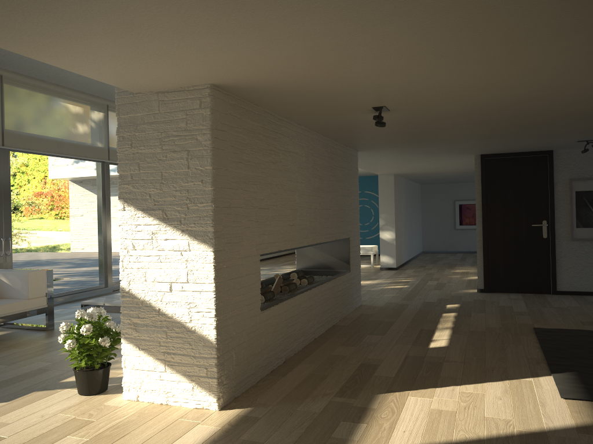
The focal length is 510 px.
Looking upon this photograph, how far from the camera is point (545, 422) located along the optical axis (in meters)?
2.78

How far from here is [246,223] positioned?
137 inches

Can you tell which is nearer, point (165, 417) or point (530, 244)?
point (165, 417)

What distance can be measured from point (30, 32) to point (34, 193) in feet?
17.2

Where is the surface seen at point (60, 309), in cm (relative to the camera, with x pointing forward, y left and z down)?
(672, 309, 123)

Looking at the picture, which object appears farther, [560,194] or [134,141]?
[560,194]

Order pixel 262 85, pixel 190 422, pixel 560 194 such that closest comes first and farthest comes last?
1. pixel 190 422
2. pixel 262 85
3. pixel 560 194

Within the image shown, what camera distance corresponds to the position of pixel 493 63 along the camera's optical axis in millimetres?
2776

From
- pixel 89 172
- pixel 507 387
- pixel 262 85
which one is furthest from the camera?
pixel 89 172

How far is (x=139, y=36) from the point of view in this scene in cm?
224

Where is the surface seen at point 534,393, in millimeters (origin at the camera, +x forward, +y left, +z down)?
(3213, -1491, 1119)

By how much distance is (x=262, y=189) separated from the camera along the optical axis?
12.2 feet

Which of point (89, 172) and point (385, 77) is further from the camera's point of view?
point (89, 172)

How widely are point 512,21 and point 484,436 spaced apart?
201 cm

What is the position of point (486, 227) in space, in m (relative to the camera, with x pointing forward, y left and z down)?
(7.20, -2.66, 0.17)

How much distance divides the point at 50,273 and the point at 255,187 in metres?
3.09

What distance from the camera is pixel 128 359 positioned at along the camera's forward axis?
327cm

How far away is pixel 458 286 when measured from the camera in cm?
792

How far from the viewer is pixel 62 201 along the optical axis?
7248 mm

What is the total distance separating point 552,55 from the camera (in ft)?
8.72

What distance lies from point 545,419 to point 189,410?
2029 millimetres

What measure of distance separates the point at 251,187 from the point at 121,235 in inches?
35.6

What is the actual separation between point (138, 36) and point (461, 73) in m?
1.79
